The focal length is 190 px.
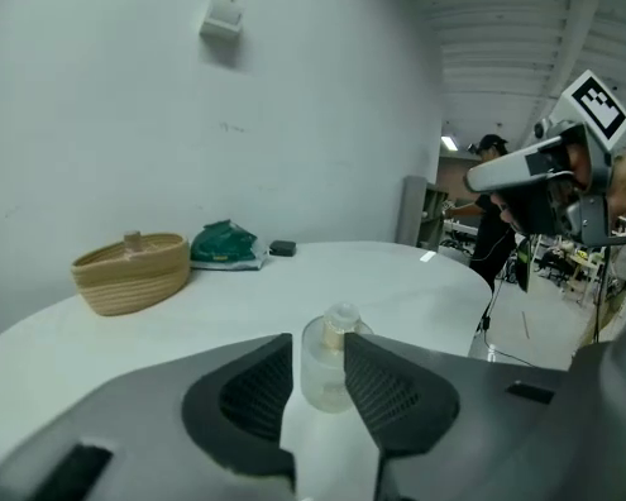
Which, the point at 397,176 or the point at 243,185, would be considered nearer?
the point at 243,185

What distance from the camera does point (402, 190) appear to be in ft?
3.698

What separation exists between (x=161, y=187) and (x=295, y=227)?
39.6cm

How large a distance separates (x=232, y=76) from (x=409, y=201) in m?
1.124

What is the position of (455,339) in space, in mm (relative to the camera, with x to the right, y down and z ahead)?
(213, 137, 232)

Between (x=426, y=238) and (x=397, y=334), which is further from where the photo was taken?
(x=426, y=238)

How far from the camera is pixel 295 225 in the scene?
2.041ft

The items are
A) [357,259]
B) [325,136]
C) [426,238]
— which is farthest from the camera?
[426,238]

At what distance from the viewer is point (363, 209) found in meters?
0.873

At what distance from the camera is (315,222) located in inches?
26.91

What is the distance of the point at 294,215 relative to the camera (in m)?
0.608

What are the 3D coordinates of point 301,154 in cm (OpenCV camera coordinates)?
(-3.7, -29.8, 55.4)

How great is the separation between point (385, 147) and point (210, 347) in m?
1.041

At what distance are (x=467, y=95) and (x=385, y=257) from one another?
348.6 cm

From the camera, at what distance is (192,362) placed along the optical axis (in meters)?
0.070

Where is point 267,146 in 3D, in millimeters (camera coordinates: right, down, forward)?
(-126, -283, 472)

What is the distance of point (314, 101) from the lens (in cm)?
51.5

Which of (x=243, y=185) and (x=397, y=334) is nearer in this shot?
(x=397, y=334)

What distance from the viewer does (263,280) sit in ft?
1.271

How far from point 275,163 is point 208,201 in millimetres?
213

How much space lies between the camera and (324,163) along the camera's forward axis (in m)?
0.629

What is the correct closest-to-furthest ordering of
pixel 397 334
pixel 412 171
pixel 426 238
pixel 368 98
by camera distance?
pixel 397 334 < pixel 368 98 < pixel 412 171 < pixel 426 238

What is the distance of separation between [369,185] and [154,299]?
89.0 centimetres
